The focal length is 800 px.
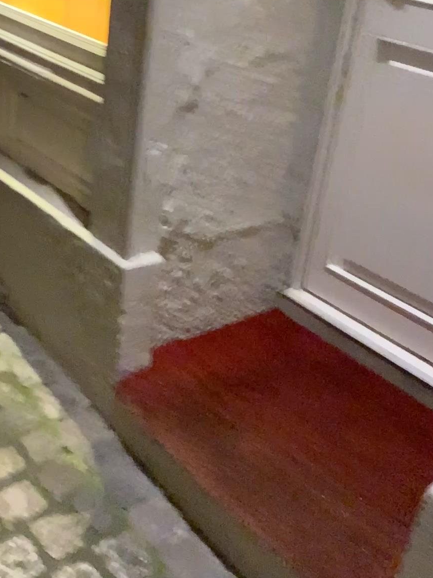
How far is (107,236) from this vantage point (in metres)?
1.65

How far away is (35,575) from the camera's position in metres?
1.41

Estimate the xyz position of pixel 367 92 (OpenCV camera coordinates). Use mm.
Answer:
(334, -433, 1776)

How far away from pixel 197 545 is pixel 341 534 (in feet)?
0.93

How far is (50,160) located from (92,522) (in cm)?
85

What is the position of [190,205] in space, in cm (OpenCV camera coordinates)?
(-6, -18, 170)

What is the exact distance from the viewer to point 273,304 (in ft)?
6.70

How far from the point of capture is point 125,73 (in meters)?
1.50

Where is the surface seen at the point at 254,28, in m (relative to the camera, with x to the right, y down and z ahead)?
(0.08, -0.52, 1.60)

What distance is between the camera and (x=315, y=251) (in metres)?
1.99

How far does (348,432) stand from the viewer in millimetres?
1668

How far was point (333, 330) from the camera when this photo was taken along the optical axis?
1.95m

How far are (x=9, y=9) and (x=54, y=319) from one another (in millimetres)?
808

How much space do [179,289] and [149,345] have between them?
143mm

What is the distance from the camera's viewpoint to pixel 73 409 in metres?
1.77

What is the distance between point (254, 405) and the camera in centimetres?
171
